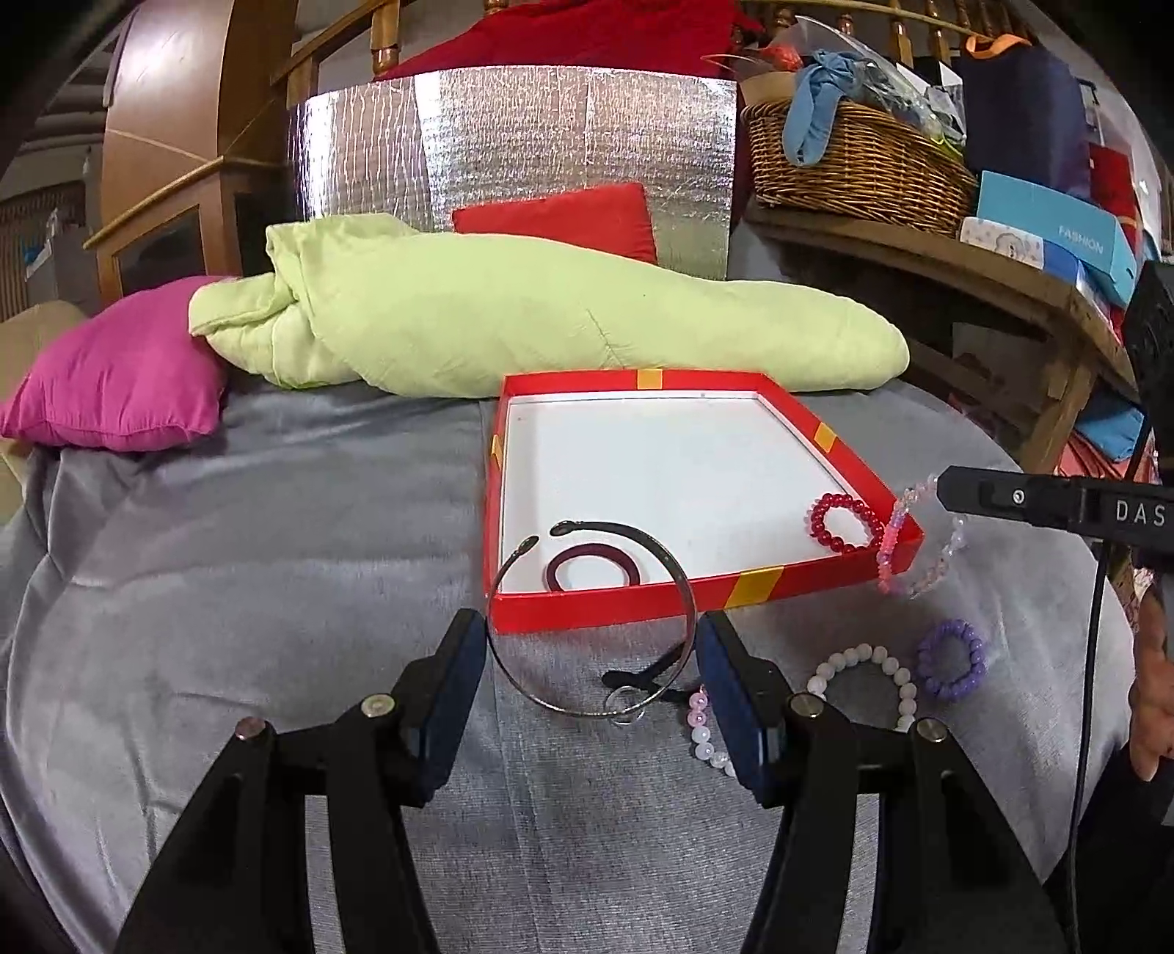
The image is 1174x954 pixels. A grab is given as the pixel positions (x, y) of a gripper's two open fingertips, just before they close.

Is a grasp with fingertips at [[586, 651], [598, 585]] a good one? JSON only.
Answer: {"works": true}

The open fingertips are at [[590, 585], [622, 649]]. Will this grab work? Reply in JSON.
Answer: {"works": true}

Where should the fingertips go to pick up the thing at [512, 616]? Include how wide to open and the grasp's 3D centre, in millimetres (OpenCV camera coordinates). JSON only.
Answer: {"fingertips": [[592, 663], [614, 574]], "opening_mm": 57, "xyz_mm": [9, 55, 218]}

